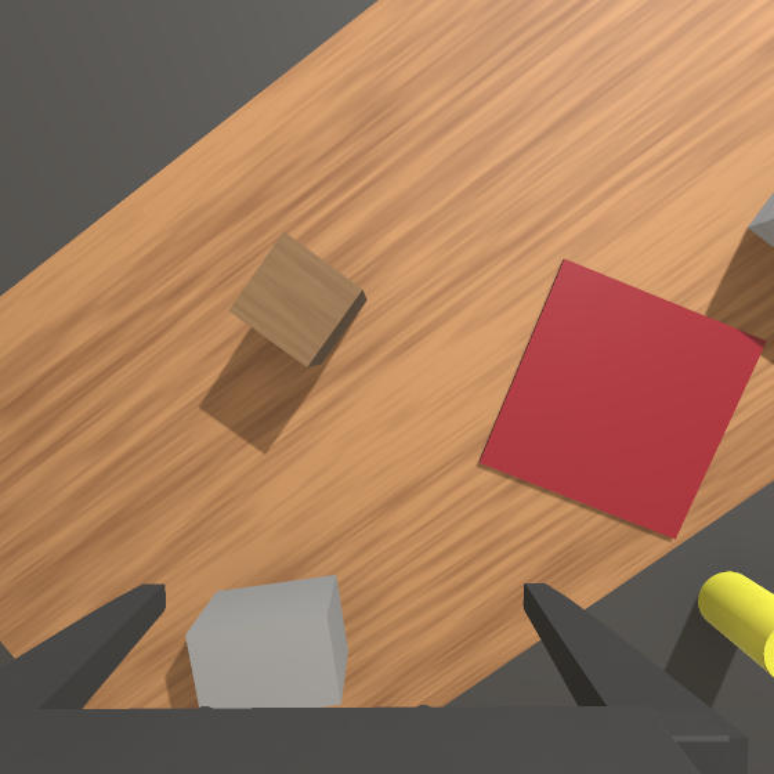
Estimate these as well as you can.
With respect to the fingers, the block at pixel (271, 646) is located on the left.
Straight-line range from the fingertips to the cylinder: 19.9 cm.
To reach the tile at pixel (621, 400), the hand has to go right.
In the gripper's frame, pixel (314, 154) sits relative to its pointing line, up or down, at 16.9 cm up.
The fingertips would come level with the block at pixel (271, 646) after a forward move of 6.4 cm.
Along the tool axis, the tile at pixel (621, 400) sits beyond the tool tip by 9.4 cm.
